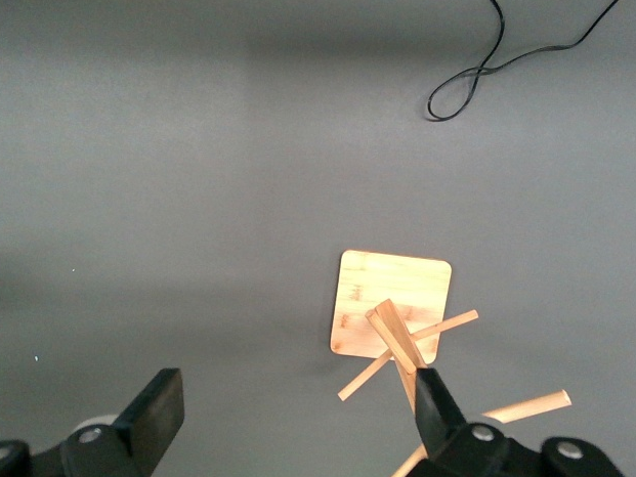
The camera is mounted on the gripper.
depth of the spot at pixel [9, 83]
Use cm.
Around 55.2 centimetres.
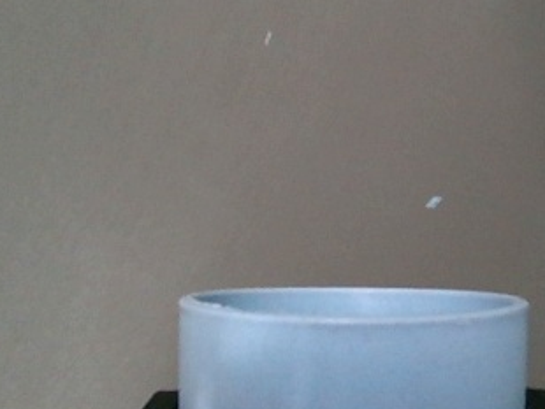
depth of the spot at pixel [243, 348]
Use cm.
Around 12.4 centimetres.
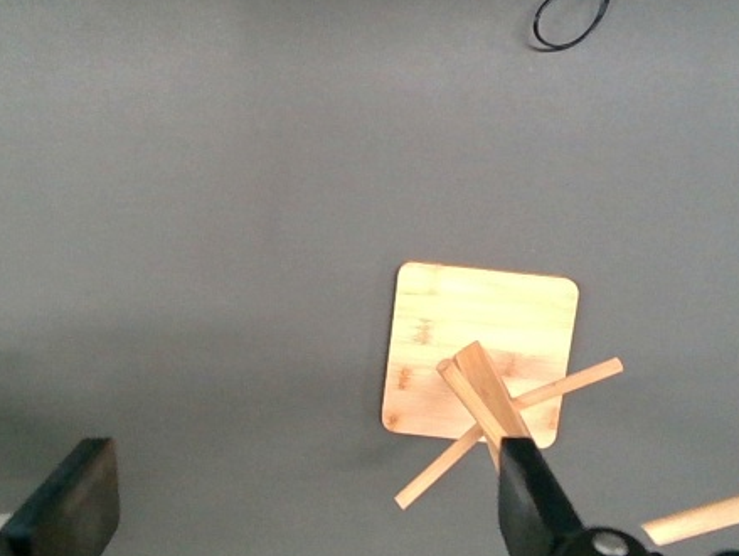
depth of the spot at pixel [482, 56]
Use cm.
Around 55.3 centimetres.
